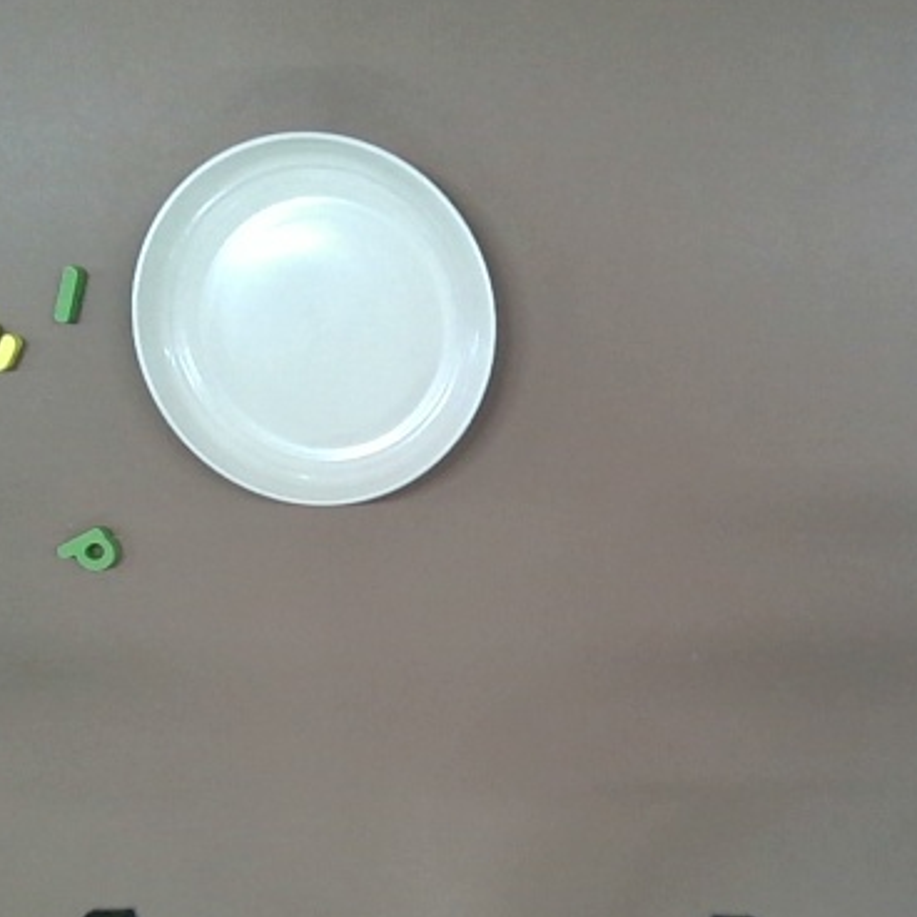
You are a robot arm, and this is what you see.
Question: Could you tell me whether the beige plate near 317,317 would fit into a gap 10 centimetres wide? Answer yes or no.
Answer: no

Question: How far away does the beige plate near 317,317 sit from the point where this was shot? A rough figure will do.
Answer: 55 centimetres

